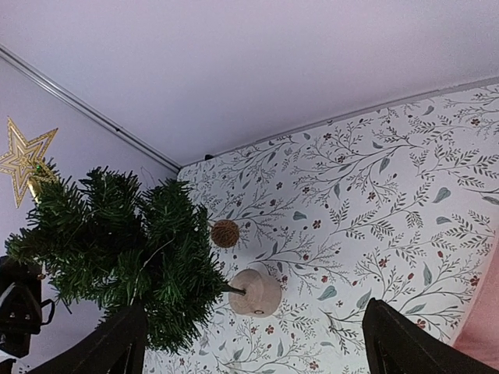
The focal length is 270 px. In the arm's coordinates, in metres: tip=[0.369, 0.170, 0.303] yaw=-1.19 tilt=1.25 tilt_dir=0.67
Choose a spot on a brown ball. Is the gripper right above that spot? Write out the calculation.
Brown ball: pixel (225, 233)
Going straight down, the gripper lands at: (404, 336)
Offset right in the image ≈ -0.244 m
Offset up in the image ≈ 0.226 m
Image right, in the arm's axes = (cos(yaw), sin(yaw)) = (cos(-1.19), sin(-1.19)) = (0.372, -0.928)
Image up, in the arm's axes = (-sin(yaw), cos(yaw)) = (0.928, 0.372)
Move = offset right × image right + offset up × image up = -0.244 × (0.372, -0.928) + 0.226 × (0.928, 0.372) = (0.119, 0.311) m
Target = tip + move = (0.369, 0.170) + (0.119, 0.311) = (0.488, 0.481) m
Length of the move = √(0.119² + 0.311²) = 0.333 m
Lined up (within 0.02 m)? 0.333 ≥ 0.02, so no
